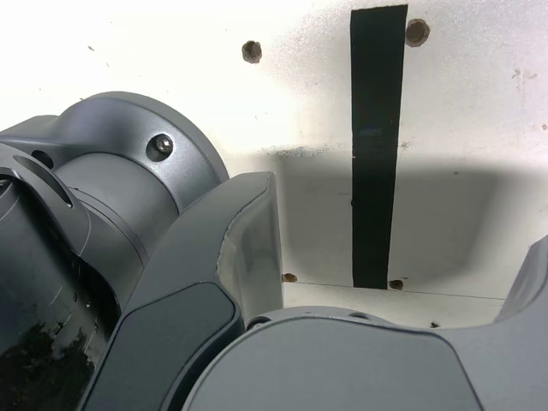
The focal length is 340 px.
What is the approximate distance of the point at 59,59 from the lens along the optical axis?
6.36 inches

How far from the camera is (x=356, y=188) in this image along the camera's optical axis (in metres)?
0.167

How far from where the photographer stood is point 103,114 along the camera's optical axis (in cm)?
15.8

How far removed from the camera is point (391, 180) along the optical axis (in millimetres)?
160

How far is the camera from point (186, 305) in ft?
0.231

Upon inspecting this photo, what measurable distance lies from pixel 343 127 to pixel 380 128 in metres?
0.016

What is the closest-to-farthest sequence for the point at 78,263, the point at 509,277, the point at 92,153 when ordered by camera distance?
1. the point at 78,263
2. the point at 92,153
3. the point at 509,277

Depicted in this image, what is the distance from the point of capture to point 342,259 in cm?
19.6

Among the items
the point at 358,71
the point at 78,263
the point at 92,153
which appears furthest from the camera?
the point at 92,153

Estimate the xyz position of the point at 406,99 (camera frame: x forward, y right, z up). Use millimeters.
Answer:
(137, 56, 44)

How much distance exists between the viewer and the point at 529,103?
128mm

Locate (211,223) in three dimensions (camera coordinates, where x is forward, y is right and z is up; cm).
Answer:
(9.1, -1.6, -0.5)

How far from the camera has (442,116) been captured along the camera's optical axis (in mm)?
138

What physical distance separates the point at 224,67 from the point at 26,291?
112 millimetres

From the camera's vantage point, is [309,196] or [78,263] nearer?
[78,263]

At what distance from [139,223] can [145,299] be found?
7.7 cm

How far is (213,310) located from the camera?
6.9 centimetres

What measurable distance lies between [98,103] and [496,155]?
18.3cm

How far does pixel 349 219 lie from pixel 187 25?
120 mm

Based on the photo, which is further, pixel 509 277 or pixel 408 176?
pixel 509 277

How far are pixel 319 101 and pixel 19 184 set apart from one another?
0.113m

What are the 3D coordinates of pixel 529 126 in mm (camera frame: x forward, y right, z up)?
(133, 104, 32)
